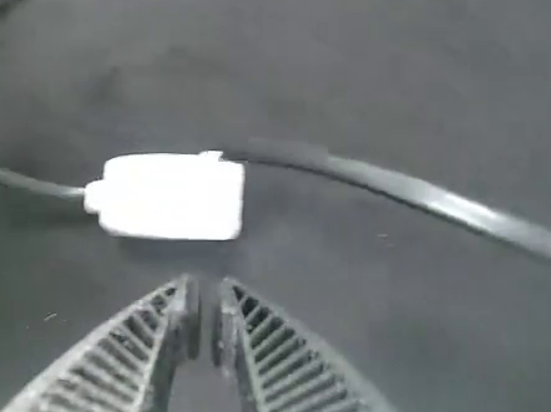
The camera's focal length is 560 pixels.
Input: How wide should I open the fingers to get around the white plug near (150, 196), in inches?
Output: 1.3 in
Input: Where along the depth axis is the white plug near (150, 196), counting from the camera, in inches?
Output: About 8.2 in.
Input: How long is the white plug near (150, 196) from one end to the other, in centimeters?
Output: Looks like 5.9 cm.
